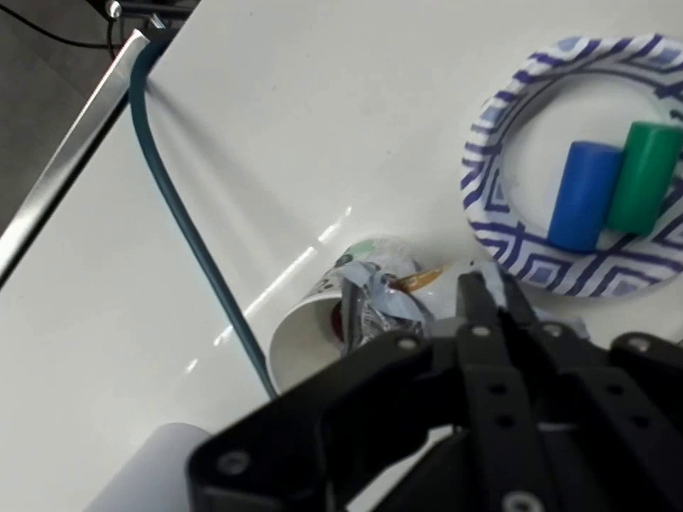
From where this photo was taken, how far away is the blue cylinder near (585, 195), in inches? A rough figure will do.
Roughly 11 inches from the viewpoint.

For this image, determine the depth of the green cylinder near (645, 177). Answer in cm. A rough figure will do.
Roughly 28 centimetres from the viewpoint.

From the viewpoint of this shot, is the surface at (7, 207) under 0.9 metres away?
no

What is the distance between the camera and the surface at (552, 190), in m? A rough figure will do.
Looks like 0.31 metres.

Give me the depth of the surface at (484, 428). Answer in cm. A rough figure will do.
The depth is 8 centimetres.

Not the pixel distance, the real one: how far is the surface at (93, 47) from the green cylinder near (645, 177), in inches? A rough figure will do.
About 51 inches apart.

